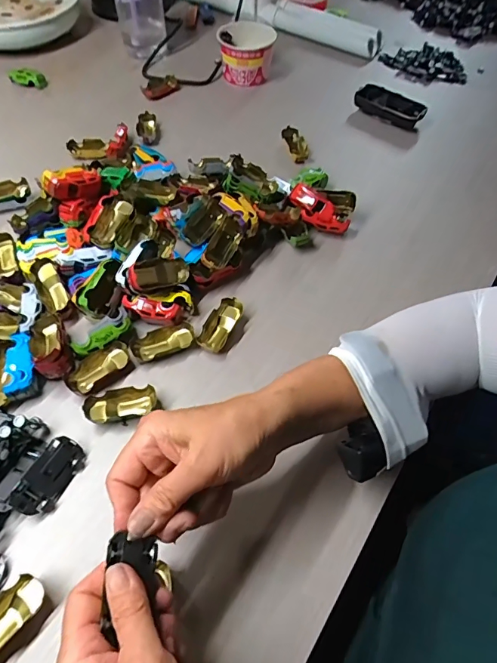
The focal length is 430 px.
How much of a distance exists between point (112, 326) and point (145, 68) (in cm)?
55.2

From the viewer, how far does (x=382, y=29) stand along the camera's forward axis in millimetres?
658

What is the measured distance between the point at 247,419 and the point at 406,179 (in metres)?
0.547

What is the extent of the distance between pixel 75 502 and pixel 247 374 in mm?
192

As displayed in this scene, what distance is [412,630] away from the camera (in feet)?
0.758

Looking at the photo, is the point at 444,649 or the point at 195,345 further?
the point at 195,345

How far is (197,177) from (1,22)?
21.60 inches

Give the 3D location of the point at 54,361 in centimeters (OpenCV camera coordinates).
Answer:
(-18.1, 2.8, 40.1)

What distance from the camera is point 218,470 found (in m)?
0.269

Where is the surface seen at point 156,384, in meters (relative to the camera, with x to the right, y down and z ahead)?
(-0.091, 0.053, 0.426)

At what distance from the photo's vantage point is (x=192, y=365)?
436 mm

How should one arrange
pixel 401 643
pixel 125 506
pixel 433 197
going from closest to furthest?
pixel 401 643, pixel 125 506, pixel 433 197

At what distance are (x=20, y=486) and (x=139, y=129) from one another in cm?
54.2

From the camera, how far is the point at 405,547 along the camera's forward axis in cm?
28.1

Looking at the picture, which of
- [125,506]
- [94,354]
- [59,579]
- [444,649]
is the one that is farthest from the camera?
[94,354]

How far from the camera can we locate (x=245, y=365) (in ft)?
1.448

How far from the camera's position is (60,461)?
0.369 m

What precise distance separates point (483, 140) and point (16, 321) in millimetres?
660

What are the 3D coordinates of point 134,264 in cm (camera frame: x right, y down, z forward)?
(-11.4, -6.7, 42.8)

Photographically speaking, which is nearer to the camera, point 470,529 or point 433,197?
point 470,529

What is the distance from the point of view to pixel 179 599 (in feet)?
1.066

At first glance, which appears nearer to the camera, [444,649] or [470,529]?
[444,649]

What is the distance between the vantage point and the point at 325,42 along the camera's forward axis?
0.706 meters
